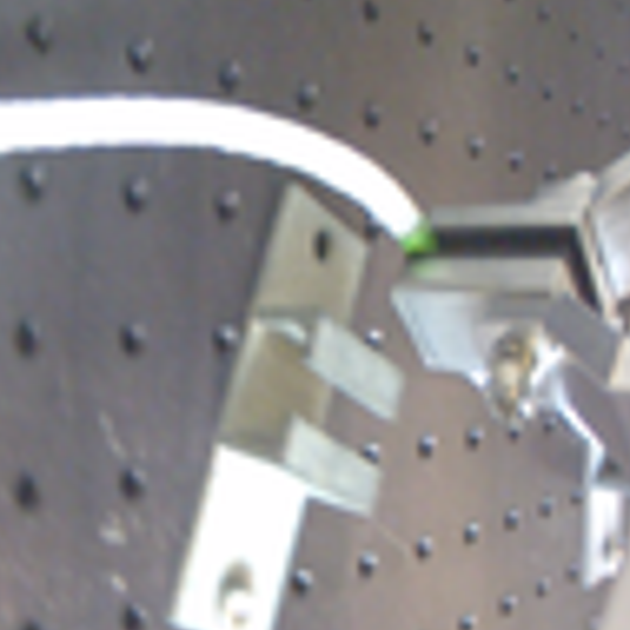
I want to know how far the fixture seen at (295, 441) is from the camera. About 15.0 centimetres.
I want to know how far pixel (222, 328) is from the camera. About 17.2 centimetres.
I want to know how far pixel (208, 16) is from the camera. About 16.9 centimetres.
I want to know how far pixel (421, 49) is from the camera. About 21.9 centimetres.
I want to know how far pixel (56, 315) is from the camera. About 14.4 centimetres.
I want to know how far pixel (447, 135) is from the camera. About 22.7 centimetres.
